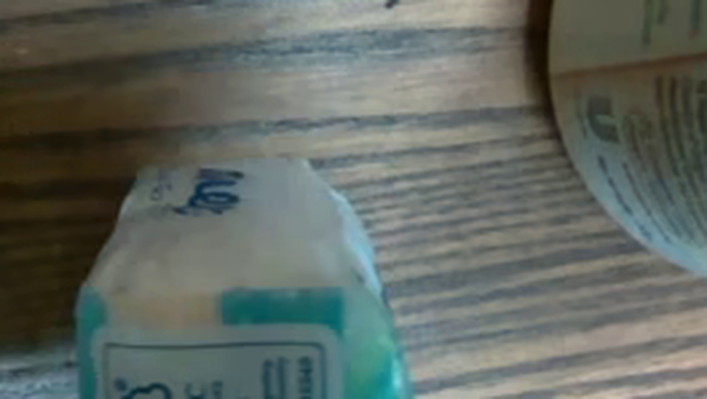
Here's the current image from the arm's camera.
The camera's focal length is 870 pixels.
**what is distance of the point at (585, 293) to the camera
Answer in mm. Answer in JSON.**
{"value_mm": 131}

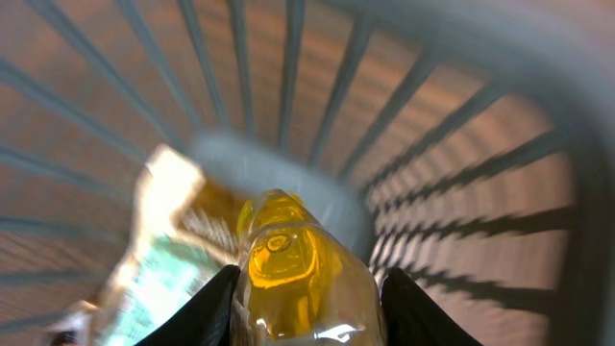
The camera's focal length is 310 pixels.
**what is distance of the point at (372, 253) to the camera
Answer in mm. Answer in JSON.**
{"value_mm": 329}

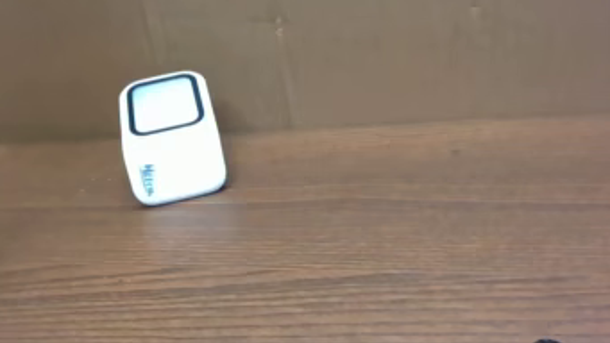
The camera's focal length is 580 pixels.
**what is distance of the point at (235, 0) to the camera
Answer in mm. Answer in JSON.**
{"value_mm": 599}

